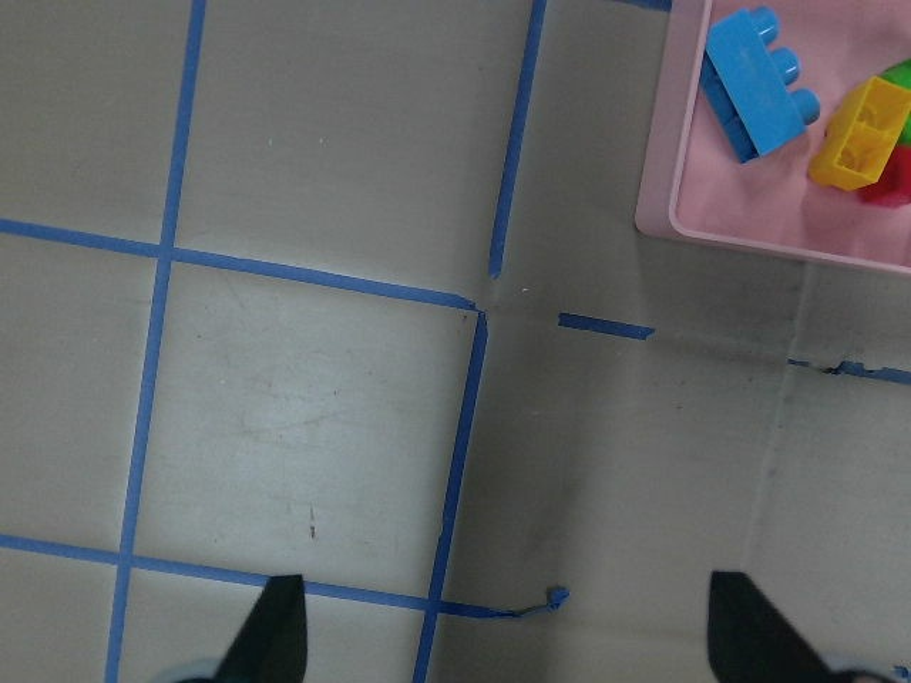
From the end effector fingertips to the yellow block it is forty-three centimetres.
